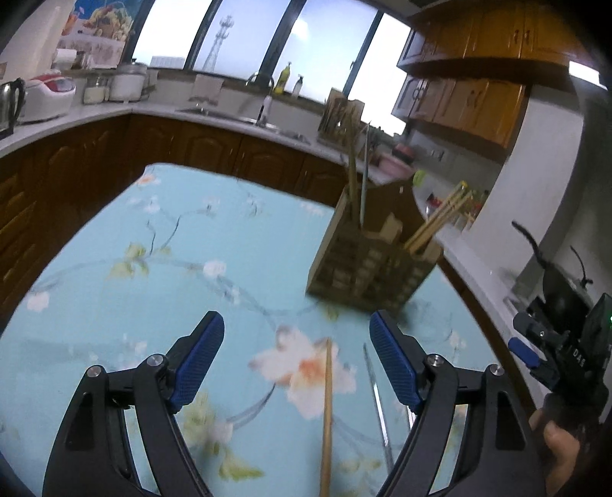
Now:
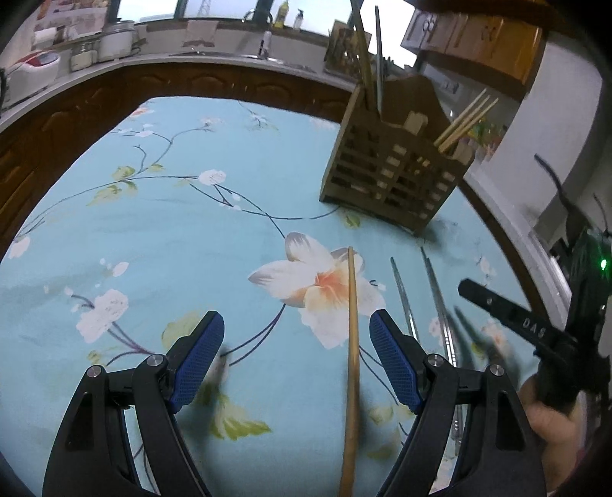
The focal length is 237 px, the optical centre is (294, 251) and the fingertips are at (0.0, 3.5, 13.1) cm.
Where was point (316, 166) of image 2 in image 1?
[304, 258]
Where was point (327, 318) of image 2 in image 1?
[307, 396]
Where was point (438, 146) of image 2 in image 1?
[410, 246]
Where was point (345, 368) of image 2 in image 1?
[320, 434]
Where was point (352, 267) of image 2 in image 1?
[330, 354]
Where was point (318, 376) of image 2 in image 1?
[299, 439]
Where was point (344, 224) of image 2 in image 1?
[325, 317]
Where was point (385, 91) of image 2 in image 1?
[368, 198]
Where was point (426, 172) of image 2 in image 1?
[397, 271]
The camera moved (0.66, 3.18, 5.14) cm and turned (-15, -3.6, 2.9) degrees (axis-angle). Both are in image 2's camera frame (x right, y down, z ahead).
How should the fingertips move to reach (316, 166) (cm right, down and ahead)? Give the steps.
Same point in image 1: (304, 258)
Lens distortion: too large to triangulate
Estimated depth ≈ 32.1 cm
Right of the camera ≈ 3.2 cm
Down from the camera ≈ -12.0 cm
Offset = (right, down, depth) − fingertips = (3.2, -12.0, 32.1) − (0.0, 3.5, 13.1) = (3.2, -15.5, 19.0) cm
Would closing now pinch that exact spot? no
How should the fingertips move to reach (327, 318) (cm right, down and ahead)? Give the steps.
Same point in image 1: (307, 396)
Lens distortion: too large to triangulate
Estimated depth ≈ 17.0 cm
Right of the camera ≈ 2.4 cm
Down from the camera ≈ 5.0 cm
Offset = (right, down, depth) − fingertips = (2.4, 5.0, 17.0) − (0.0, 3.5, 13.1) = (2.4, 1.5, 3.9) cm
Would closing now pinch that exact spot? no
